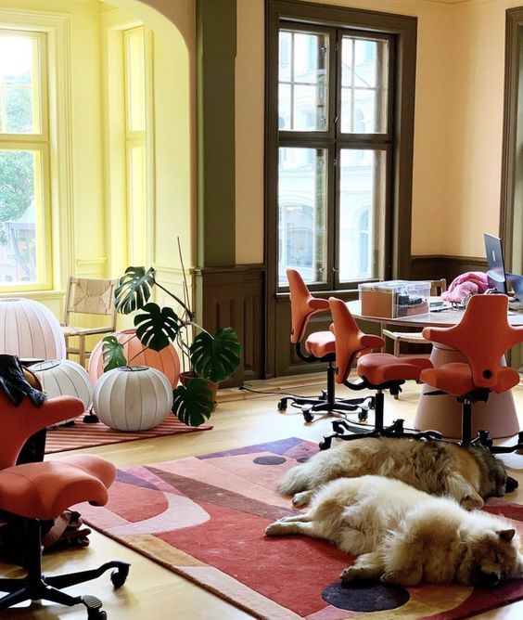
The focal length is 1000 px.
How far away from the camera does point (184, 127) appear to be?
22.7 ft

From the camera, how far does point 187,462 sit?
530cm

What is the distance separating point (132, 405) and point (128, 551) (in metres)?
1.92

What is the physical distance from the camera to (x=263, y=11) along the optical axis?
23.4 feet

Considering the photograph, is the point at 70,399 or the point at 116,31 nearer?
the point at 70,399

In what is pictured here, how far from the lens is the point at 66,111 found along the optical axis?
310 inches

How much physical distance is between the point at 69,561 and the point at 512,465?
254cm

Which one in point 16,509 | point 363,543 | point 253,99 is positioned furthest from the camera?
point 253,99

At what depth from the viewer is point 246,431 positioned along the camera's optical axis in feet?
19.8

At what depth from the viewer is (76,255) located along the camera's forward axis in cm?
805

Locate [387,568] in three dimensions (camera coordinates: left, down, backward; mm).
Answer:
(-457, 939, -3641)

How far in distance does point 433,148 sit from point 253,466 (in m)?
3.91

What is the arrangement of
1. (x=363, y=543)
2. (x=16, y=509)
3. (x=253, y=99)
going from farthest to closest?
1. (x=253, y=99)
2. (x=363, y=543)
3. (x=16, y=509)

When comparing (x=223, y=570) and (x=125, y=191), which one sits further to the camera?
(x=125, y=191)

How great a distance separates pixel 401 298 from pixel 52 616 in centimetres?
271

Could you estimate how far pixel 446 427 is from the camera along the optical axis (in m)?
5.75

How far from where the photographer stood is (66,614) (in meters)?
3.45

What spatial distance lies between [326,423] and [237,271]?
1436 millimetres

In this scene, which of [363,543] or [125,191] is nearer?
[363,543]

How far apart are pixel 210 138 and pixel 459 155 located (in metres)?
2.31

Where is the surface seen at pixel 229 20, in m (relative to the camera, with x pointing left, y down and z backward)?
(0.22, -1.98, -6.86)

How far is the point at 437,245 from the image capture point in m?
8.33

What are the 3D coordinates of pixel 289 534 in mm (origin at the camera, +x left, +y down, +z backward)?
(-117, 929, -4152)
